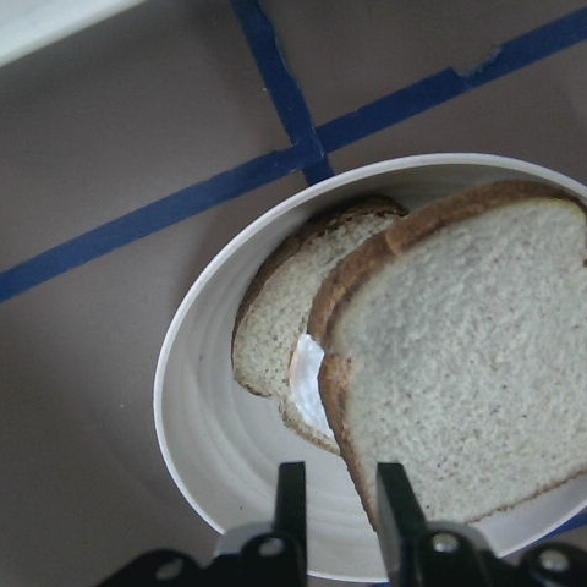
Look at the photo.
Query: What is the Euclidean distance from the gripper fingertips to the plate at <224, 439> (mm)?
Result: 91 mm
Query: If you want to line up with the bread at <465, 327>, is it a left or a right move?
Result: right
Query: Please estimate how far the bread at <465, 327> lies ahead of the gripper tips along its pointing axis. Give it in mm.
Result: 27 mm
